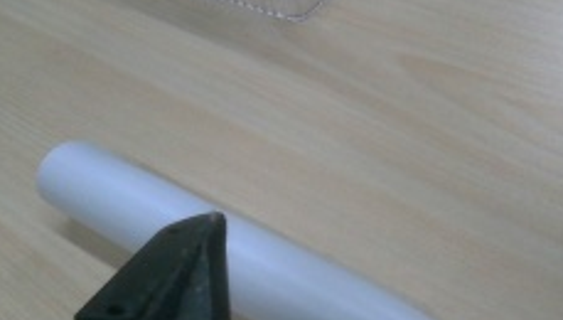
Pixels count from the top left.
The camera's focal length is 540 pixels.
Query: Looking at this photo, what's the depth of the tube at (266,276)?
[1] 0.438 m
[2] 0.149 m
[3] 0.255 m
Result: 2
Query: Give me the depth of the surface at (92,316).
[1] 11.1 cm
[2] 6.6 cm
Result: 2
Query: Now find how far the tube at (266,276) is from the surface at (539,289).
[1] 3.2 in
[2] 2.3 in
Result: 1
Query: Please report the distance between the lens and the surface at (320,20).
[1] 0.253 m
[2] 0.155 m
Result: 1
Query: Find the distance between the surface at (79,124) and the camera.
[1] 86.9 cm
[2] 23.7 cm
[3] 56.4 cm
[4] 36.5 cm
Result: 2
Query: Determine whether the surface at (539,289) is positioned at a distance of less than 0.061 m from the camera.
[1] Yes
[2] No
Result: 2
